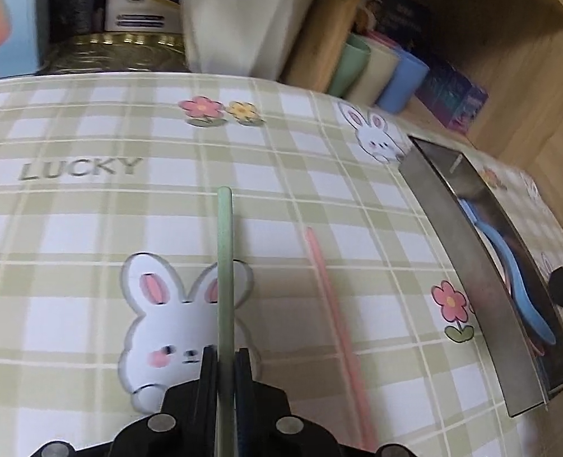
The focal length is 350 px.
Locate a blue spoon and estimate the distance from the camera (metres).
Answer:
(518, 283), 0.253 metres

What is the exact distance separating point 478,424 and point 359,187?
0.221m

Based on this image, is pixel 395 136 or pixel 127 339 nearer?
pixel 127 339

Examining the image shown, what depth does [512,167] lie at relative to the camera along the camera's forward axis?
0.581 m

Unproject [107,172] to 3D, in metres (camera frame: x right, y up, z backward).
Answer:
(-0.123, 0.043, -0.224)

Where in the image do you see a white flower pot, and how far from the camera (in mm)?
[243, 19], 325 mm

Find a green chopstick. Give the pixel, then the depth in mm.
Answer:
[225,255], 158 mm

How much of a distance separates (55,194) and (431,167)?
31.7cm

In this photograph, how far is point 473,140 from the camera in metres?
0.627

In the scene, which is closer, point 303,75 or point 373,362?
point 373,362

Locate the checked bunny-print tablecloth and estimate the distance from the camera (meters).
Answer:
(3,232), 0.163 meters

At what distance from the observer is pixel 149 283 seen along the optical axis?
0.585 ft

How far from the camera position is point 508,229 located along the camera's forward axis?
305 millimetres

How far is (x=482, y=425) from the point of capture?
0.185 meters

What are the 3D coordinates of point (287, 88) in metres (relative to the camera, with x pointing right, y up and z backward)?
(0.011, 0.162, -0.377)

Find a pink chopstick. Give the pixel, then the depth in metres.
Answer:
(341, 330), 0.199 metres

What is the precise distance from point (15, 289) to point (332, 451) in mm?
178

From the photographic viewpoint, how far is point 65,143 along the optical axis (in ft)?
0.760

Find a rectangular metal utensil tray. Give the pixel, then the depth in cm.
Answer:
[479, 283], 25.2 cm

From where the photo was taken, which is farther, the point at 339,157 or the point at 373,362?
the point at 339,157

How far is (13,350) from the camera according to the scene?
12.4cm

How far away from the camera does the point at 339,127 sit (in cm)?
37.2
